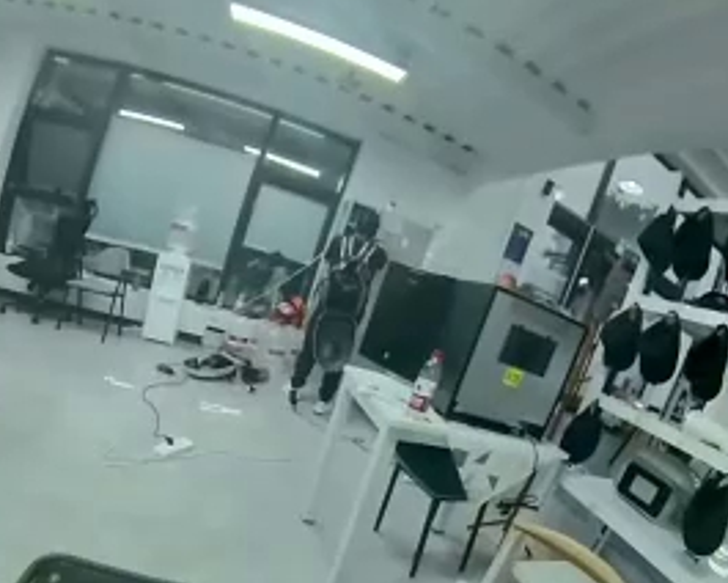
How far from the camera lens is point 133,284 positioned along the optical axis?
13.116ft

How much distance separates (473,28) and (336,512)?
118.04 inches

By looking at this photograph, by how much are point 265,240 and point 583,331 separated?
3.667m

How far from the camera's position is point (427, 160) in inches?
184.33

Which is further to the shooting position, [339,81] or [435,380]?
[339,81]

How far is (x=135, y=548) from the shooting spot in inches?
47.27

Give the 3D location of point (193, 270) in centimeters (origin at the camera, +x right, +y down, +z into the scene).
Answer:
(-177.7, -26.1, 432.4)

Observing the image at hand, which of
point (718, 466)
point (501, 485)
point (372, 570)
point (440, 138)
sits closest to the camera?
point (718, 466)

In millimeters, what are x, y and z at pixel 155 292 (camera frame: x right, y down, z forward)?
(-1941, -50, 3763)

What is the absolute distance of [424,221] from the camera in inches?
184.83

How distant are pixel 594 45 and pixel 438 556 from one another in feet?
9.600

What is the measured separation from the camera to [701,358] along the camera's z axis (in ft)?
3.438

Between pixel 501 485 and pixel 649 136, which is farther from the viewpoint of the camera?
pixel 649 136

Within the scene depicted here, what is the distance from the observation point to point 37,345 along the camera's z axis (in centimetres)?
278.6

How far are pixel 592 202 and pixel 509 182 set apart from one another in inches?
55.02

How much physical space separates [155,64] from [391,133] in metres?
2.516

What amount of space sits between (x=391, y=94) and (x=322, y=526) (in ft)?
12.304

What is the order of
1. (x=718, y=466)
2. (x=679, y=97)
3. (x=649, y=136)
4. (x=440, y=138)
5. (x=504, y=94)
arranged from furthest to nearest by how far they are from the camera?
(x=440, y=138) > (x=504, y=94) > (x=649, y=136) > (x=679, y=97) > (x=718, y=466)

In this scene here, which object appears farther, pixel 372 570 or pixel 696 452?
pixel 372 570

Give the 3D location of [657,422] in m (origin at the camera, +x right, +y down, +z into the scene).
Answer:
(0.992, 0.395, 1.141)

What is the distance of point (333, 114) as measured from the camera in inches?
173.05

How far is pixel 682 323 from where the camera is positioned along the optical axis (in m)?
1.287

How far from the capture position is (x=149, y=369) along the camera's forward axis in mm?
3006
